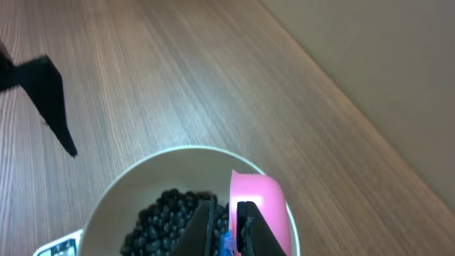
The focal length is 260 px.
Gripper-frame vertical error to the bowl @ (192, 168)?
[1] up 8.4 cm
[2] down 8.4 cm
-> 2
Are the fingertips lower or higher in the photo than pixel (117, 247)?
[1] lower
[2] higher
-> 2
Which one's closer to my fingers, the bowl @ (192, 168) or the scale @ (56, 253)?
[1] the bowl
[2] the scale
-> 1
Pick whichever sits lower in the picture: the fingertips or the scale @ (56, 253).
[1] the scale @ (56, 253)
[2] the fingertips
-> 1
